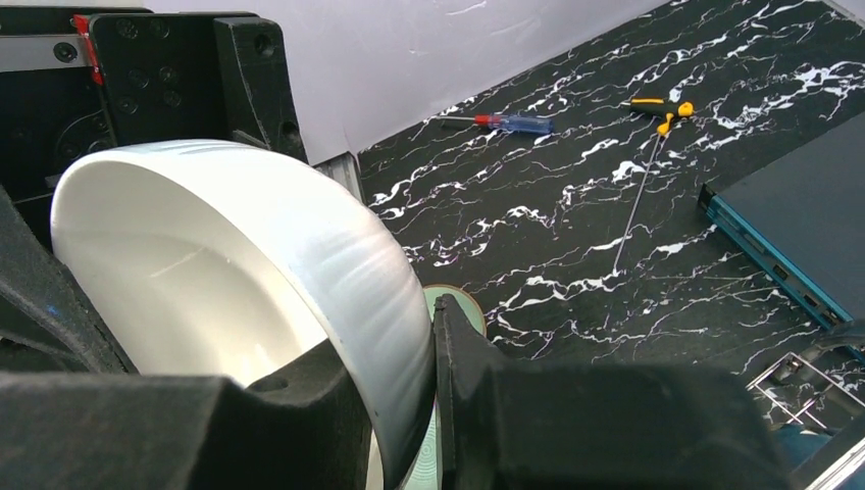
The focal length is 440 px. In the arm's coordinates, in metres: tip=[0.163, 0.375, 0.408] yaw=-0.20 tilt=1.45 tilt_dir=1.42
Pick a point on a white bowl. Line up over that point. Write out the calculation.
White bowl: pixel (233, 260)
Spot straight below the gripper: (409, 301)
Gap right in the image ≈ -0.055 m
Gap up in the image ≈ 0.012 m
Image right, in the arm's axes = (cos(yaw), sin(yaw)) = (cos(-0.20), sin(-0.20)) = (0.980, -0.199)
Image up, in the arm's axes = (-sin(yaw), cos(yaw)) = (0.199, 0.980)
Move = gap right × image right + gap up × image up = -0.055 × (0.980, -0.199) + 0.012 × (0.199, 0.980) = (-0.052, 0.023) m
Goal = tip + move = (0.163, 0.375) + (-0.052, 0.023) = (0.111, 0.398) m
Distance to move = √((-0.052)² + 0.023²) = 0.057 m
Already lined up (within 0.02 m)? 0.057 ≥ 0.02, so no
